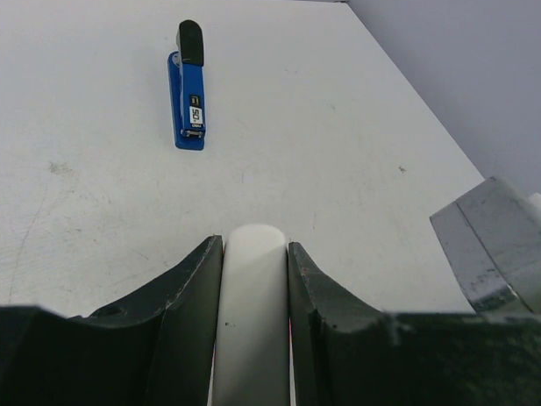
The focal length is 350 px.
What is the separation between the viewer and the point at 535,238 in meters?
0.075

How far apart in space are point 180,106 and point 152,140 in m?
0.049

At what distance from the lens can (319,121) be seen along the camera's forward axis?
0.504 meters

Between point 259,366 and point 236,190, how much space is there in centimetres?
28.7

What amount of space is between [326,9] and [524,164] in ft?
1.517

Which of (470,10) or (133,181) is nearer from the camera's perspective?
(133,181)

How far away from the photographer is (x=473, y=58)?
23.88 inches

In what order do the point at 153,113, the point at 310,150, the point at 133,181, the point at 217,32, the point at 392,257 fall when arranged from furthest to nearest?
the point at 217,32
the point at 310,150
the point at 392,257
the point at 153,113
the point at 133,181

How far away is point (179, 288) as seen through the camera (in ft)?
0.292

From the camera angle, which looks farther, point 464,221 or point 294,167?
point 294,167

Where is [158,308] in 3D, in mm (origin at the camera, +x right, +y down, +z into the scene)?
(-25, 23, 75)

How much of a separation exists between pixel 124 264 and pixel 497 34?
25.94 inches

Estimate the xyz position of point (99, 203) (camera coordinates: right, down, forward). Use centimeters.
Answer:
(-16.0, 0.1, 32.0)

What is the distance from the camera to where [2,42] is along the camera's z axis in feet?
1.185

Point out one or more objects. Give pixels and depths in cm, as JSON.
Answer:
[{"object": "white bar", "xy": [252, 337], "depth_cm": 11.5}]

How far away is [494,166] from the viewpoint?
627mm

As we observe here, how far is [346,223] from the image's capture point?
1.410 feet

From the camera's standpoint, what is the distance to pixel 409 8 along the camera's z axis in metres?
0.664
